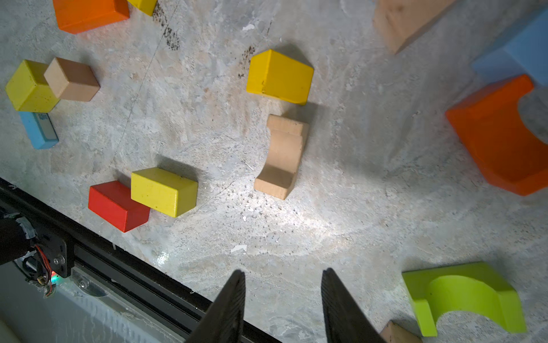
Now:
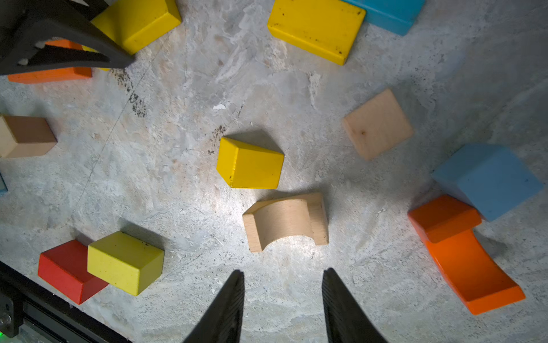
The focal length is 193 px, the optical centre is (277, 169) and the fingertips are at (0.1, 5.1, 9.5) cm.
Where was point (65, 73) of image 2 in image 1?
[107, 13]
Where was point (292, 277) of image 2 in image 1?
[322, 196]
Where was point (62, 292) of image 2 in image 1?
[109, 223]
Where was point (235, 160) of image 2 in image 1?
[268, 63]
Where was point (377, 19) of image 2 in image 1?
out of view
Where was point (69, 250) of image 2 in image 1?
[114, 186]
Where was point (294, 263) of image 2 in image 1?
[324, 181]
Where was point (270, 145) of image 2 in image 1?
[300, 58]
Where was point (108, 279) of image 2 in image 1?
[149, 204]
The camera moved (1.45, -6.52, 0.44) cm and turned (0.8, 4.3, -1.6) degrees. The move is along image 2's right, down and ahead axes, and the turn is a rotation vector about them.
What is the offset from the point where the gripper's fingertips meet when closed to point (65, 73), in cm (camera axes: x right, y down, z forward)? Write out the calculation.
In image 1: (107, 13)
Lens distortion: small
Without the rotation = (107, 13) rotated by (-0.8, -4.3, 1.6) degrees = (87, 1)
Parallax in y = 1 - 73 = -72 px
Pixels from centre = 1 - 169 = -168 px
Depth = (focal length * move down - pixels from centre * move ahead) / parallax = (193 * (-6.52) - (-168) * 0.44) / (-72) = (-1258.36 - (-73.92)) / (-72) = -1184.44 / (-72) = 16.5 cm
Right of the camera: about -18.2 cm
Down from the camera: about -7.7 cm
Offset = (right, down, depth) - fingertips = (-18.2, -7.7, 16.5) - (0.1, 5.1, 9.5) = (-18.3, -12.8, 7.0) cm
Is that point where the fingertips would close? no
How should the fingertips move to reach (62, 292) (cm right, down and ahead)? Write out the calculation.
In image 1: (109, 223)
Lens distortion: small
Without the rotation = (109, 223) rotated by (-0.8, -4.3, 1.6) degrees = (79, 225)
Parallax in y = 225 - 292 = -67 px
Pixels from centre = 225 - 169 = 56 px
Depth = (focal length * move down - pixels from centre * move ahead) / parallax = (193 * (-6.52) - 56 * 0.44) / (-67) = (-1258.36 - 24.64) / (-67) = -1283 / (-67) = 19.1 cm
Right of the camera: about -21.4 cm
Down from the camera: about 11.4 cm
Offset = (right, down, depth) - fingertips = (-21.4, 11.4, 19.1) - (0.1, 5.1, 9.5) = (-21.5, 6.3, 9.6) cm
Is that point where the fingertips would close? no
